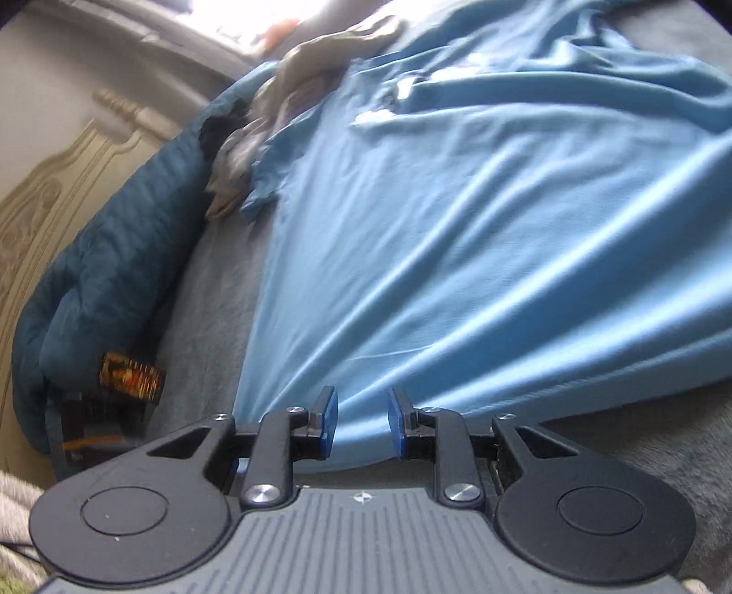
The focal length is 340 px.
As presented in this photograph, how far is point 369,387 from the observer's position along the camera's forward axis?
210 millimetres

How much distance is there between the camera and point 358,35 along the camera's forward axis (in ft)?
1.666

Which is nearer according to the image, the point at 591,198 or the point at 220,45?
the point at 591,198

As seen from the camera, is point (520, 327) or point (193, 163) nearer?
point (520, 327)

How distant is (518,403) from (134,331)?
0.799 metres

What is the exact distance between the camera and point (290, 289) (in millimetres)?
330

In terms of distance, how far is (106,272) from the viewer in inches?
25.36

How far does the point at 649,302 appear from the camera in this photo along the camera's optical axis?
11.1 centimetres

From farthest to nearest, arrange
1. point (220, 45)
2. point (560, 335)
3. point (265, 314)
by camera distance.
point (220, 45) > point (265, 314) > point (560, 335)

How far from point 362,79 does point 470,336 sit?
41.3cm

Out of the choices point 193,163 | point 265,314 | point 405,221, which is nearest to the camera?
point 405,221

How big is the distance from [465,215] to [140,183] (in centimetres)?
97.2

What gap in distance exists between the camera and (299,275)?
12.90 inches

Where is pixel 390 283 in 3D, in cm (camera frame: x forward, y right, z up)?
(23.4, 1.8, 2.1)

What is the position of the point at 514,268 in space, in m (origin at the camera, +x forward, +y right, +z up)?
(0.169, 0.080, 0.024)

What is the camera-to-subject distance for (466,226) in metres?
0.203

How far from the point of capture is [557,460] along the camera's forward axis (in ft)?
0.211

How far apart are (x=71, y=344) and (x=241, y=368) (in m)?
0.554

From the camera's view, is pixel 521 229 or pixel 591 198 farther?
pixel 521 229

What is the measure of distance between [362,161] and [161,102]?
5.639 ft

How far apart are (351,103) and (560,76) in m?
0.311

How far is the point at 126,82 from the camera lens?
44.99 inches

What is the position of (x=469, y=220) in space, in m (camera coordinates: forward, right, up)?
(0.203, 0.067, 0.059)
